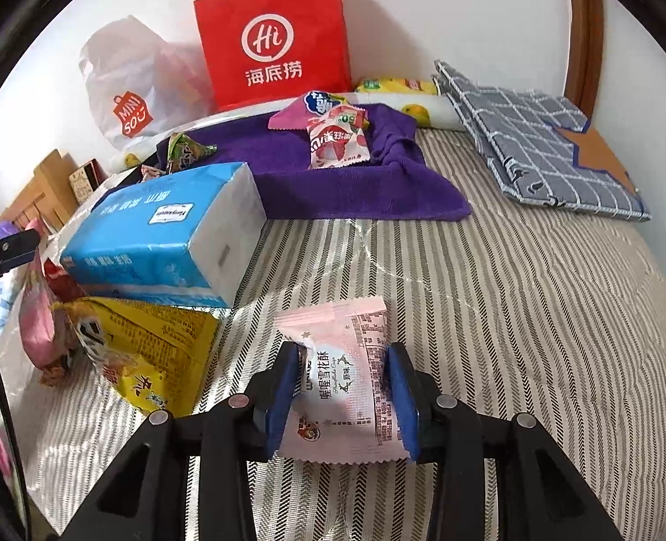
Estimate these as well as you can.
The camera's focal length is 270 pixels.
Query: depth from camera for point x=115, y=331
Roughly is fine. Spell it out.
Result: eighty-four millimetres
Query: How far is point x=118, y=375 from me, looking through this camera? Roughly is fine. Spell it out.
Result: ninety-two millimetres
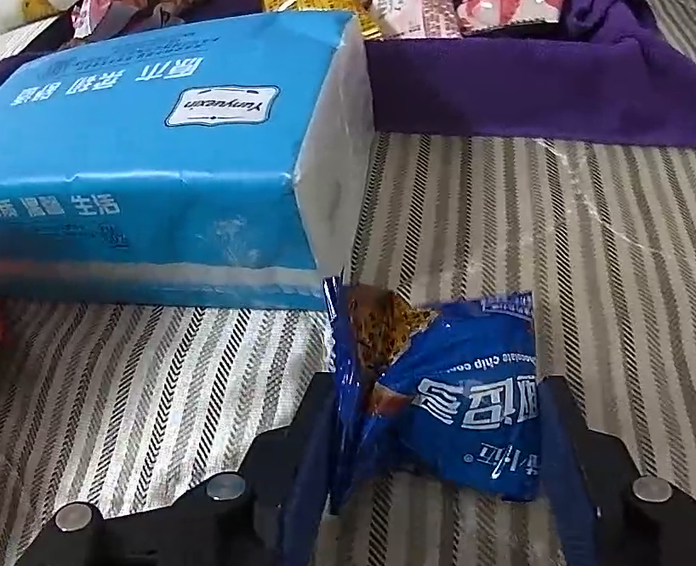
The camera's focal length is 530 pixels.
Query: depth from camera for point x=572, y=25
Roughly is fine. Spell it out.
Result: one hundred eighty-three millimetres
Query: How far is point x=676, y=443 from me, looking through this camera? Roughly is fine. Spell it out.
Result: one hundred eight millimetres
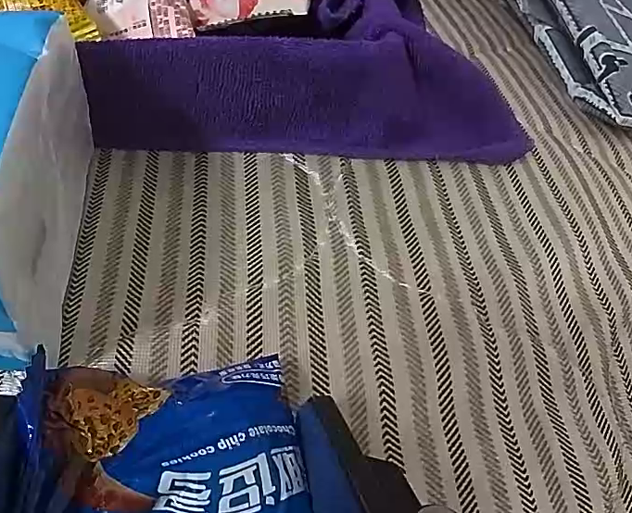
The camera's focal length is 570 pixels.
Query: depth from camera for point x=249, y=122
Roughly is fine. Spell it out.
Result: one hundred seventy-seven millimetres
Query: How far is point x=594, y=305 from me, looking through this camera? Roughly is fine. Spell it out.
Result: one hundred sixty-five millimetres
